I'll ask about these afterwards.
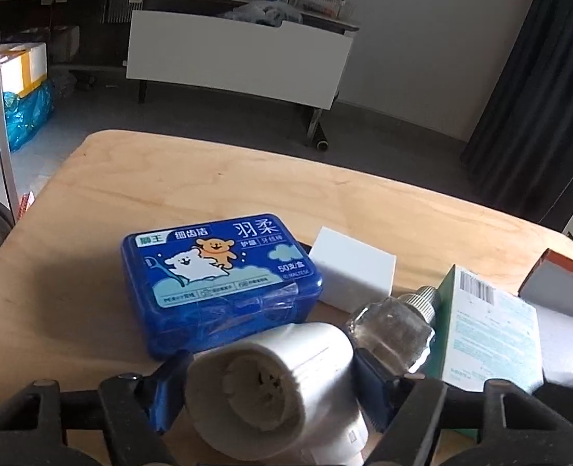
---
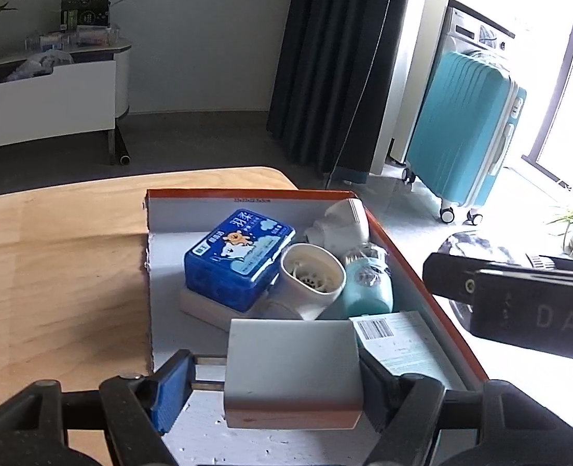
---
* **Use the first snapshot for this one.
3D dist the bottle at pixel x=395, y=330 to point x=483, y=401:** 9 centimeters
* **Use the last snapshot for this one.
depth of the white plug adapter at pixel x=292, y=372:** 12 centimeters
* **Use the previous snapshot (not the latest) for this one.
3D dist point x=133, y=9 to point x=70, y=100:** 44 centimeters
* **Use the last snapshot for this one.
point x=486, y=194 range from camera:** 128 centimeters
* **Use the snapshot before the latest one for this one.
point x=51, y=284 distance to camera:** 17 centimeters
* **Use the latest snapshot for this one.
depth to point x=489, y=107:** 109 centimeters
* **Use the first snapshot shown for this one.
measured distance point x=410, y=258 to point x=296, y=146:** 95 centimeters
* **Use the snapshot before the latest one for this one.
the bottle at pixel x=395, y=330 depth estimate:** 17 centimeters
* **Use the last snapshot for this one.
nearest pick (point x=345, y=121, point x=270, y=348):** Point x=270, y=348
